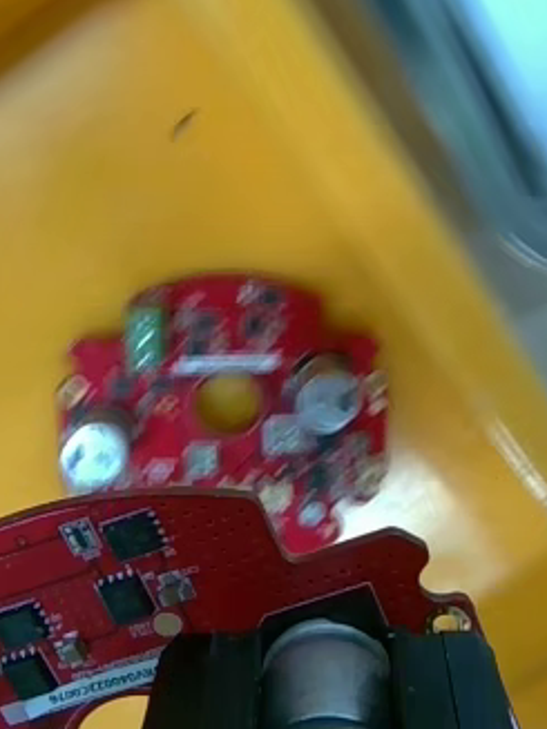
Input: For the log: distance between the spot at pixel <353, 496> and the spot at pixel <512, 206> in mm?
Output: 96 millimetres
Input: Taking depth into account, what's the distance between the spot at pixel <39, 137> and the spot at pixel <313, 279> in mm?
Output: 82 millimetres
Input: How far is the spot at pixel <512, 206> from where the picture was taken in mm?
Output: 218 millimetres
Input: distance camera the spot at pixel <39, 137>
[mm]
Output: 222 millimetres
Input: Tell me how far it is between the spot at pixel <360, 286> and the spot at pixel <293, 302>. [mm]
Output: 19 millimetres
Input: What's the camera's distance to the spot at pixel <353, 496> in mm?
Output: 260 millimetres
